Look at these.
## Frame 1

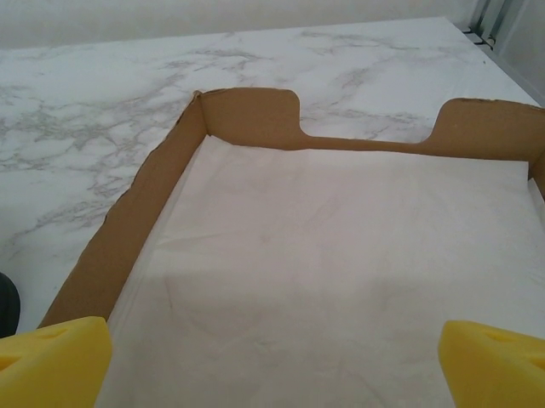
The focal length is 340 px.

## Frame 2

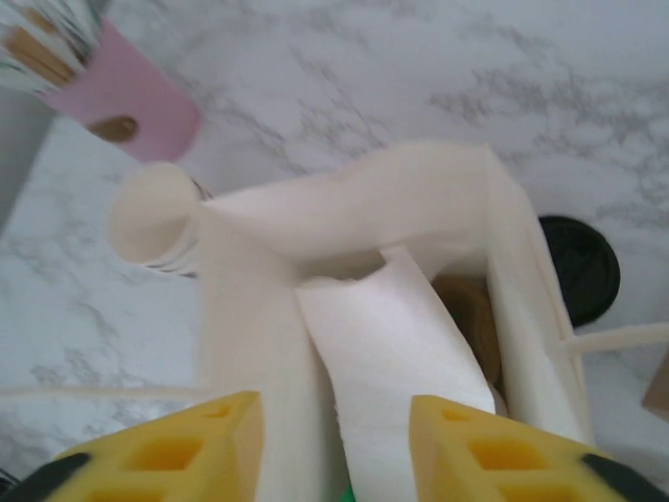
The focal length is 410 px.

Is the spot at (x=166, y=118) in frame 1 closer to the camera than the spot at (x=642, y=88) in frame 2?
Yep
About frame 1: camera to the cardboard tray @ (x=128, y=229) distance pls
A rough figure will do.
15 centimeters
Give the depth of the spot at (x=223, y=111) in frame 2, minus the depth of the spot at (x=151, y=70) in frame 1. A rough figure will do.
19 centimeters
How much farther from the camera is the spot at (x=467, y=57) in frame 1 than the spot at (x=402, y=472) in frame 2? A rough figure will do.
11 centimeters
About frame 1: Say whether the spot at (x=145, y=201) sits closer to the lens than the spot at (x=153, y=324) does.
Nope
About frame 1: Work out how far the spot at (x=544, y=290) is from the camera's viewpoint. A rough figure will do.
15 centimeters
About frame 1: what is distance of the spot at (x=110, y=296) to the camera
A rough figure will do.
14 centimeters
